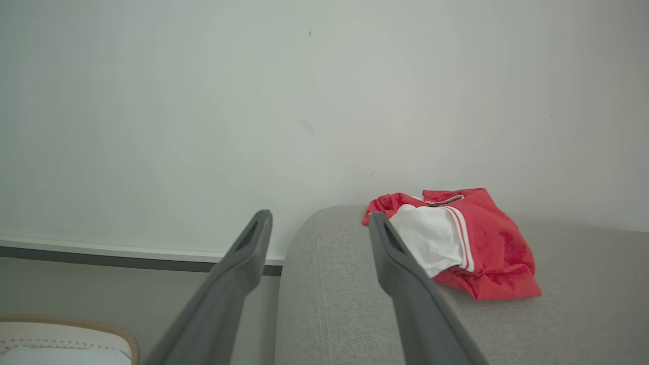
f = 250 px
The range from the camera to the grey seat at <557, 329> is 243 millimetres.
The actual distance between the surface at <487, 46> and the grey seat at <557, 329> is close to 469 millimetres.
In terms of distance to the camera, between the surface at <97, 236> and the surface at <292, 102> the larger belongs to the surface at <97, 236>.
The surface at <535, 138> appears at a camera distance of 547 millimetres.
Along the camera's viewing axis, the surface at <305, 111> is 478 millimetres out.
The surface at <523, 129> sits 533 millimetres from the camera.
